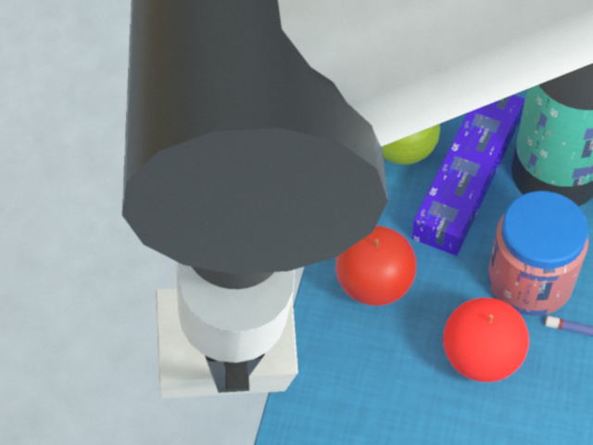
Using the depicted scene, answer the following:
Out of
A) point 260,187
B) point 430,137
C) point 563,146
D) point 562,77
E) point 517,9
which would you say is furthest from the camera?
point 430,137

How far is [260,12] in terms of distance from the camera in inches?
16.30

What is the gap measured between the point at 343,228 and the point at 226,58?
85 millimetres

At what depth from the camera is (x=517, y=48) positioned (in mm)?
395

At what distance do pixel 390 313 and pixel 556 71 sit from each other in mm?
640

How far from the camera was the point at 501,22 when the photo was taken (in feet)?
1.277

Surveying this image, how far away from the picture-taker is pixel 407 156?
108.6 centimetres

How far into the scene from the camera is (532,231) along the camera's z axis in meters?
0.963

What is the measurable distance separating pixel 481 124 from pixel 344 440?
34.3cm

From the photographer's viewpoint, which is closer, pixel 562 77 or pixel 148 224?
pixel 148 224

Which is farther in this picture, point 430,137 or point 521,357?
point 430,137

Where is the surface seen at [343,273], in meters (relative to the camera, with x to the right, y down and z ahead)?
(0.042, 0.046, 1.005)

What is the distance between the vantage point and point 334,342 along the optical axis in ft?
3.352

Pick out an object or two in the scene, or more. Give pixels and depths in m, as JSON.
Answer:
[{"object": "box", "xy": [467, 174], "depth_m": 1.072}]

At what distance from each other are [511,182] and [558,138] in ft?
0.380

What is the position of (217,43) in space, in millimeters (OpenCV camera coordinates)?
(-29, -65, 407)

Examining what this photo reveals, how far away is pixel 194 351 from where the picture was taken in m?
0.673

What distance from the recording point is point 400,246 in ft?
3.285
